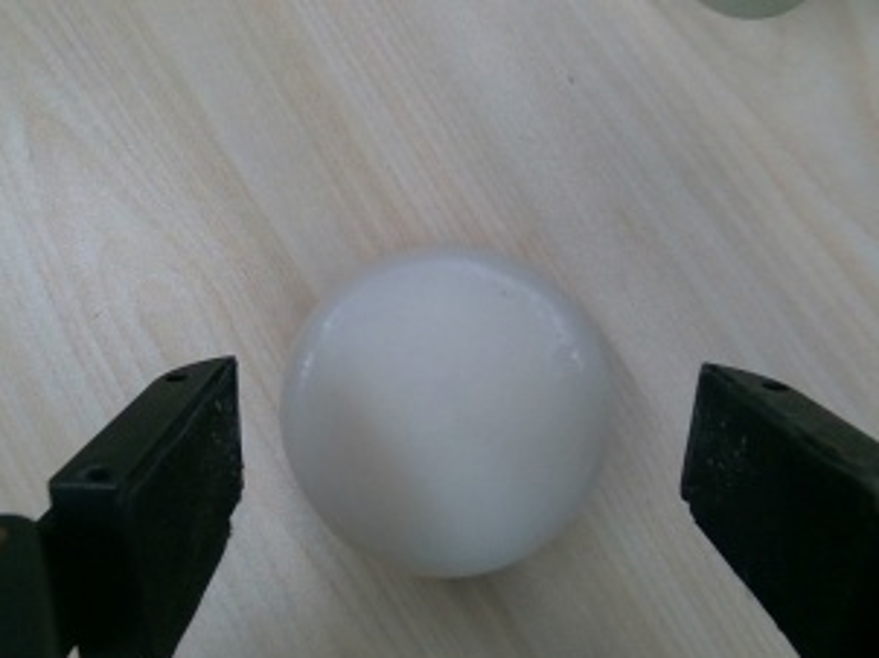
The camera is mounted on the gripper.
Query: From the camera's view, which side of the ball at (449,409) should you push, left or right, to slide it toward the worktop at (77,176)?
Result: right
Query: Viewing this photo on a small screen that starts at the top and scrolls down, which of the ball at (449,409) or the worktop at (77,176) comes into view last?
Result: the ball
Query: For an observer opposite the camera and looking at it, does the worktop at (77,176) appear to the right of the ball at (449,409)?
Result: yes
